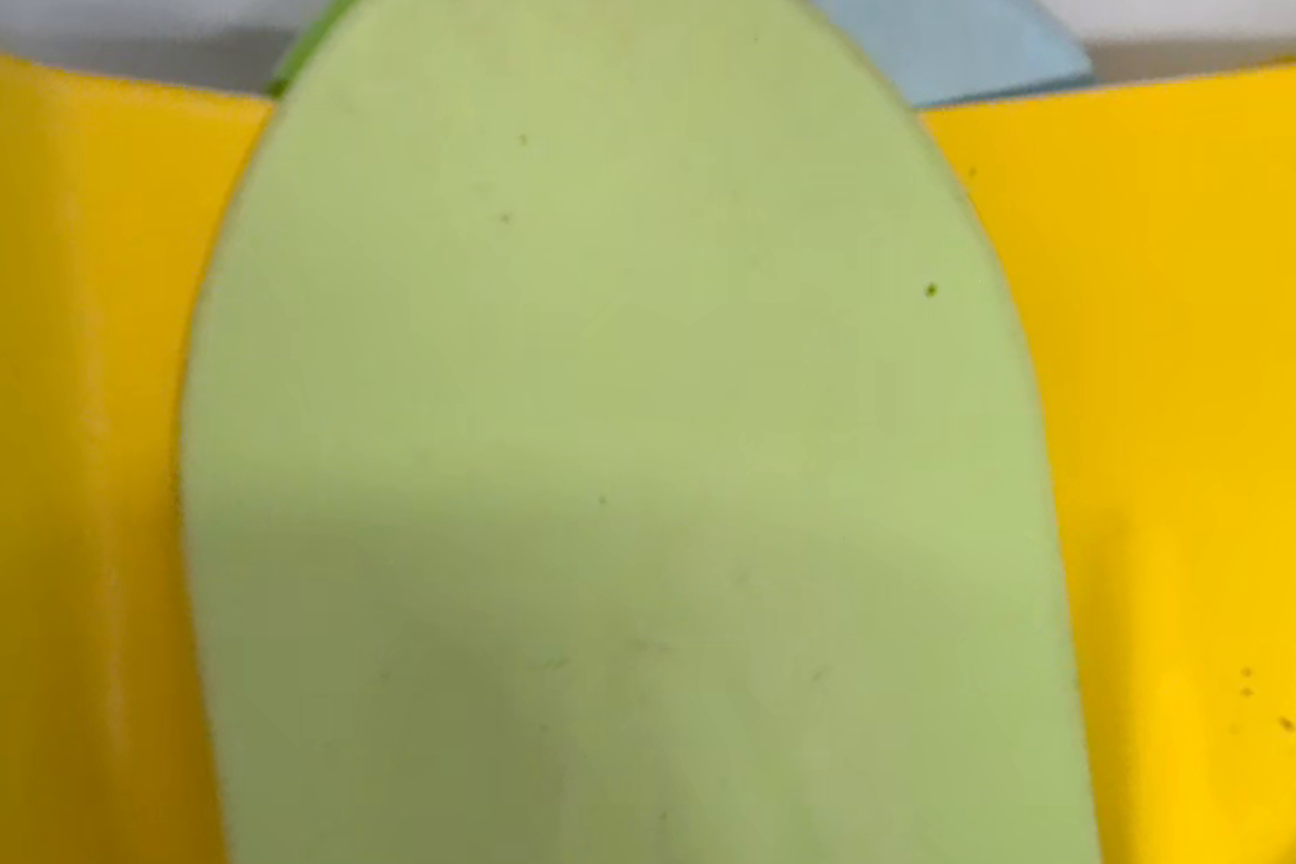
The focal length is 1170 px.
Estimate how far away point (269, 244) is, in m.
0.09
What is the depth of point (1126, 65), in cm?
11.0
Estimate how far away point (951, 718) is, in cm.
9.3
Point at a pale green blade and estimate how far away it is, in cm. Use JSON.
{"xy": [638, 627], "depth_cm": 9.1}
